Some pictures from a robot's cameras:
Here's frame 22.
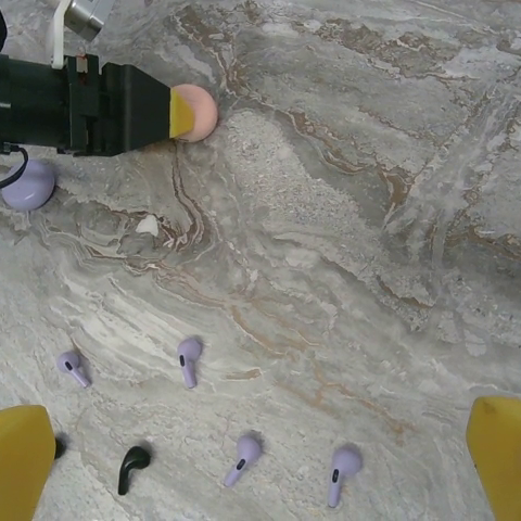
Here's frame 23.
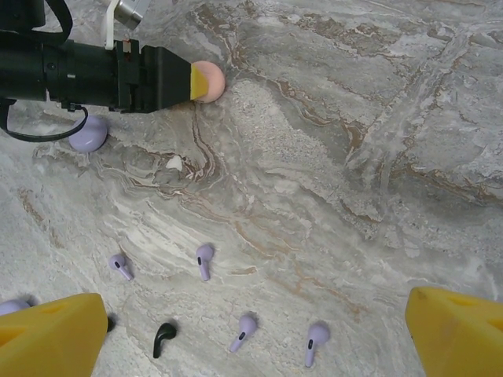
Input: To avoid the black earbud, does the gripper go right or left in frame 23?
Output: right
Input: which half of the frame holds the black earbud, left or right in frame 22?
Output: left
